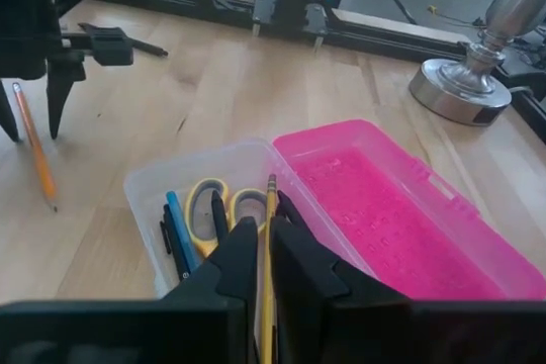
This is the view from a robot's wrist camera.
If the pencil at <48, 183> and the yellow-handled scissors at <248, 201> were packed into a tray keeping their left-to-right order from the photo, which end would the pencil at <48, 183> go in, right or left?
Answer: left
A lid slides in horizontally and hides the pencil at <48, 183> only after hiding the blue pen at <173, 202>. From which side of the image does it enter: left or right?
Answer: right
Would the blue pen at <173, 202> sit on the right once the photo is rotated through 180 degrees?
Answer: yes
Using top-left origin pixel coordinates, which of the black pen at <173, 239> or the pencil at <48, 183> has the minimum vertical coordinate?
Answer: the pencil
